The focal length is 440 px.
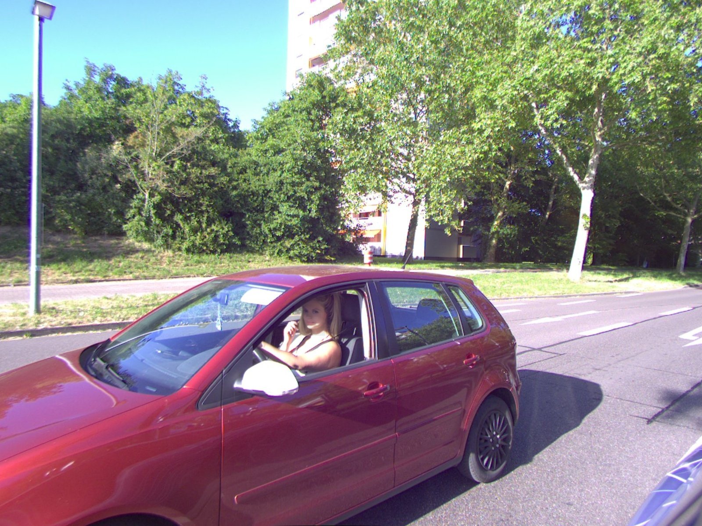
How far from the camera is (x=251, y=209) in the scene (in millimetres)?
22230

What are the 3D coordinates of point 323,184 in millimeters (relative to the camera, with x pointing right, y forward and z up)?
(-1574, 23802, 4140)

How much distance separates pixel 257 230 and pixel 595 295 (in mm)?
15490

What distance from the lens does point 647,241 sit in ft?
166

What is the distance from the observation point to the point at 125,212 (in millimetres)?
19042

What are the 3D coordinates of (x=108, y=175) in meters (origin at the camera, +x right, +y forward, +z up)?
(-10.92, 19.07, 3.79)

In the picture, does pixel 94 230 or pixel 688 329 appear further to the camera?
pixel 94 230

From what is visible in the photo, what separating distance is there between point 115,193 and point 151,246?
117 inches

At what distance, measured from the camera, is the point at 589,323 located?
10800 mm

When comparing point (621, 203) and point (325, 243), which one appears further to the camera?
point (621, 203)

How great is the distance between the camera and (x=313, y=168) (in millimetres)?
23106

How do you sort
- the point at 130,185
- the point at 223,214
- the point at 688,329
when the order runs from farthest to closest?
the point at 223,214, the point at 130,185, the point at 688,329

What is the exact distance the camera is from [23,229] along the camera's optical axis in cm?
1718

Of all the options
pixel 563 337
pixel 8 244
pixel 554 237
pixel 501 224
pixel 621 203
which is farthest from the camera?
pixel 621 203

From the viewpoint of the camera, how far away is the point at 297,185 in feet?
73.9

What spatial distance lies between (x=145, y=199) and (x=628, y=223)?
51969mm

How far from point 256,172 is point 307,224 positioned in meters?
3.80

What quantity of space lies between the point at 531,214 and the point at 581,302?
87.6 ft

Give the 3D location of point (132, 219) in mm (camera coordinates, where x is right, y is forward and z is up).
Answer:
(-9586, 18607, 1816)

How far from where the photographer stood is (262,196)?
2223 cm

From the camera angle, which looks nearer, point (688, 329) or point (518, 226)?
point (688, 329)

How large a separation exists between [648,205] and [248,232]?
153 feet

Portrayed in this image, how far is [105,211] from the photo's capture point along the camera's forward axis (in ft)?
62.0
